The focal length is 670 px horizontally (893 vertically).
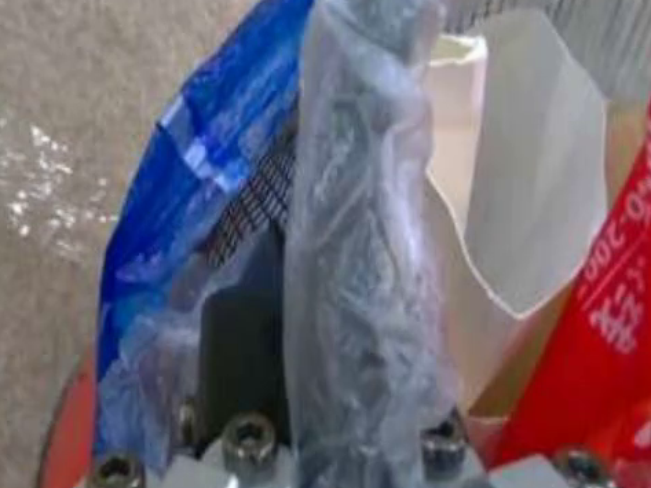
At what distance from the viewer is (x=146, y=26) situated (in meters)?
0.351

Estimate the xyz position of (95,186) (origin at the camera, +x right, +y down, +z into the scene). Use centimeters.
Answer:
(-11.2, -2.1, 31.5)

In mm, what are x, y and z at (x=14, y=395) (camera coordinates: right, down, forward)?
(-134, 49, 271)

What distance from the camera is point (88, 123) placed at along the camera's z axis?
0.318m

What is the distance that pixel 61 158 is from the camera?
0.305 metres

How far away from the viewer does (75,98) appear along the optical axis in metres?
0.316

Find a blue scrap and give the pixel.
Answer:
(198, 180)

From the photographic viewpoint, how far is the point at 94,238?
0.311m

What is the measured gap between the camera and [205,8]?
0.380 metres

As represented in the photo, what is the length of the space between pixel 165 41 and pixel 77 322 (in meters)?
0.128

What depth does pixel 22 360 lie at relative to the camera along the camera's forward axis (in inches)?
10.87

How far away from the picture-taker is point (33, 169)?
295mm
